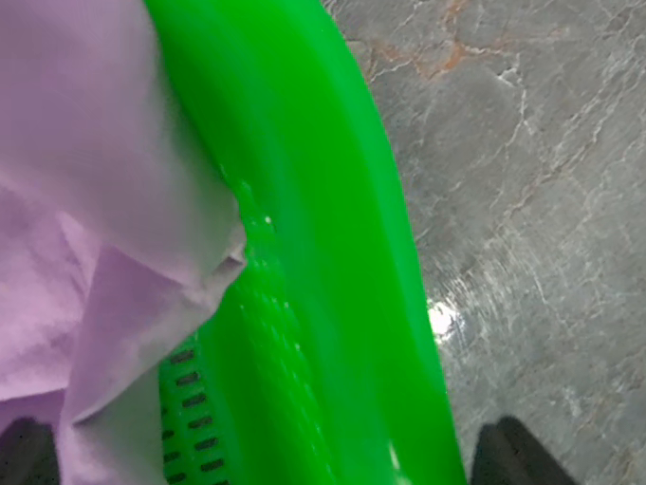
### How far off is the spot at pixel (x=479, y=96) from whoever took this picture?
0.213 metres

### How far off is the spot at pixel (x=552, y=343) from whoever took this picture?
0.238 metres

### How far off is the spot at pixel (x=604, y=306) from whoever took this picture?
0.238 metres

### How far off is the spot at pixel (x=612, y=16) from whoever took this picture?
0.213 metres

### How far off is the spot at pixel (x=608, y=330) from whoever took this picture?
0.240 metres

